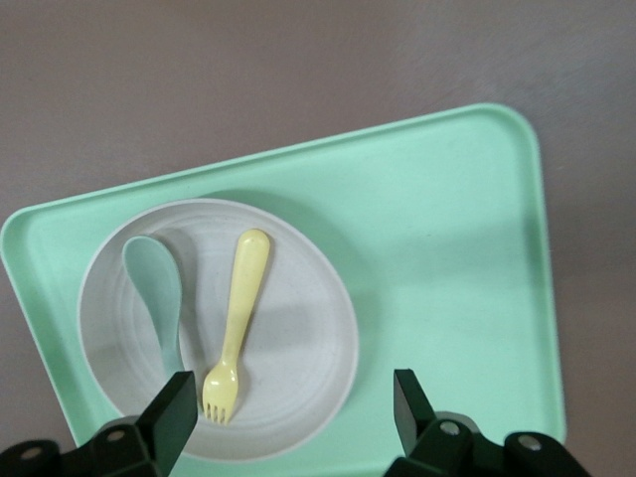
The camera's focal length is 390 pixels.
Input: In image coordinates where x increases rightward, what sign, negative or positive, does the horizontal displacement from the grey-green spoon at (149,262) to the fork at (252,247) have? Answer in JSON.
Output: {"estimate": "positive"}
Input: To narrow the gap between the grey-green spoon at (149,262) and the fork at (252,247) by nudging only the fork at (252,247), which side of the fork at (252,247) do you touch, right or left, in the camera's view? Answer in JSON.
Output: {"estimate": "right"}
